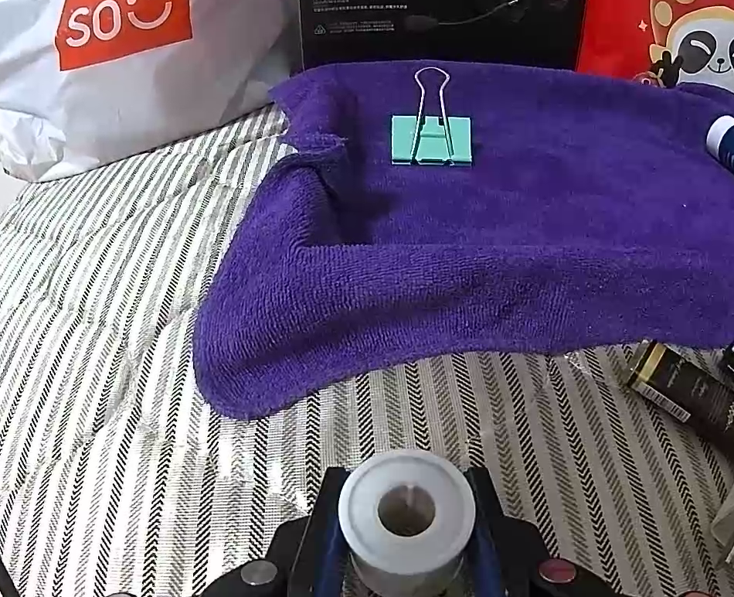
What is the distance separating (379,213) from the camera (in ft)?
0.682

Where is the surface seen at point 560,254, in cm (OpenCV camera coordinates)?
(5.7, -1.4, 13.2)

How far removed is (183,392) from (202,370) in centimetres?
1.7

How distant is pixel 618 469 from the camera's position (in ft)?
0.391

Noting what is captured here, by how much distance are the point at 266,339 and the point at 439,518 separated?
7.6 centimetres

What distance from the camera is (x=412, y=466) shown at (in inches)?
3.78

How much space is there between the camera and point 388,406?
141 mm

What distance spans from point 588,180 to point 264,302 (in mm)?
185

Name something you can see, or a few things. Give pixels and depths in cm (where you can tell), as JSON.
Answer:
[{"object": "green binder clip", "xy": [431, 138], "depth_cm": 23.5}, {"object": "grey-white tape roll", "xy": [406, 525]}, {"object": "purple towel", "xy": [530, 243]}, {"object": "white Miniso bag", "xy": [120, 11], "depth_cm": 20.5}]

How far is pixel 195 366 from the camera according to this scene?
141mm

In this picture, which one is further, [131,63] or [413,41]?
[413,41]

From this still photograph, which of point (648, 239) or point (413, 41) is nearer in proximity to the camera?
point (648, 239)

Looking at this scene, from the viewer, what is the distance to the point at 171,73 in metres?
0.252

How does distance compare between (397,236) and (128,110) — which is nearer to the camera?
(397,236)

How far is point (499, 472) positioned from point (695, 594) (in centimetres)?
7.2

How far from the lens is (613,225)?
0.653 feet

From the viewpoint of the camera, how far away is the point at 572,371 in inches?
5.75

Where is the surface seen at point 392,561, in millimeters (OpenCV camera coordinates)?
(4, 50, 80)
